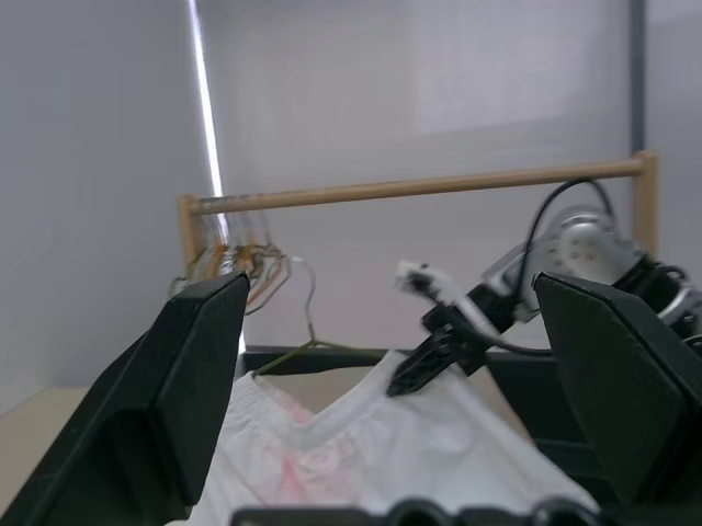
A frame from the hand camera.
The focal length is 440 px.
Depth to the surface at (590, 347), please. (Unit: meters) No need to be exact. That's 0.08 meters.
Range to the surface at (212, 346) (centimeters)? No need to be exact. I'd say 8 centimeters.
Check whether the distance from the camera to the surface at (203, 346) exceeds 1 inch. yes
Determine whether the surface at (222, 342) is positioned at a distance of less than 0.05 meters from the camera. no
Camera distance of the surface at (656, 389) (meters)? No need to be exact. Its depth is about 0.06 meters.
